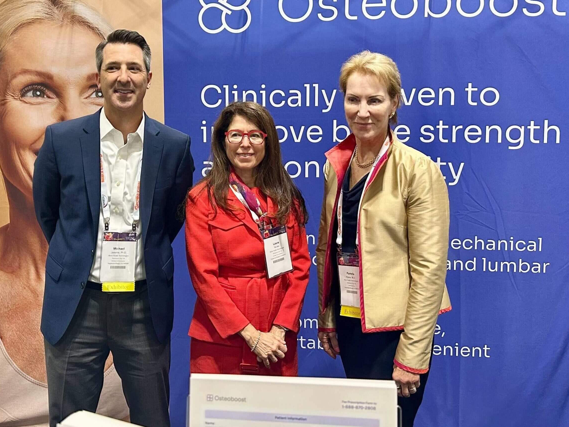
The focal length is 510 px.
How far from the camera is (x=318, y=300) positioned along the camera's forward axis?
2010mm

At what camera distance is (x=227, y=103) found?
2671mm

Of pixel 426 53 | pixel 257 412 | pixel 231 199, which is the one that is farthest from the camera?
pixel 426 53

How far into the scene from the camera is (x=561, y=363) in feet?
8.78

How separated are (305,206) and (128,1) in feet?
5.00

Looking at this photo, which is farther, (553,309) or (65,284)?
(553,309)

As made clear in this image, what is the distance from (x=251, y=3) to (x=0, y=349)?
7.68ft

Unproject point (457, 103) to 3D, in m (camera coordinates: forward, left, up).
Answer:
(2.57, -0.86, 0.55)

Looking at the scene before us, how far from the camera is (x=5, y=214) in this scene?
9.25 ft

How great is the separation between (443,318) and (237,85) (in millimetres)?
1625

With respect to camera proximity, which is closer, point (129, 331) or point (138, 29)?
point (129, 331)

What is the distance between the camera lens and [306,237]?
220 cm

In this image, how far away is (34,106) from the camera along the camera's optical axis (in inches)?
106

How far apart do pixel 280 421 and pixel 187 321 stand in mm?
1902

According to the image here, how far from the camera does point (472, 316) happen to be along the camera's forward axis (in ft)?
8.82

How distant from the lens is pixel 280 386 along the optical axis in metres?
0.99

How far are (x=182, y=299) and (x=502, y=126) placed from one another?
189cm

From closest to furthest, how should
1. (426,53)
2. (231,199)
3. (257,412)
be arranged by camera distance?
1. (257,412)
2. (231,199)
3. (426,53)

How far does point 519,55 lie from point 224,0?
4.86 feet

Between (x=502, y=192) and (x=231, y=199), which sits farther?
(x=502, y=192)

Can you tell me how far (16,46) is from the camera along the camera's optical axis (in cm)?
266

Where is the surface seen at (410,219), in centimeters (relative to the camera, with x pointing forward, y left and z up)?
(171, -42, -2)

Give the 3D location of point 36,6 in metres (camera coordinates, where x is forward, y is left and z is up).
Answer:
(2.63, 1.29, 1.08)
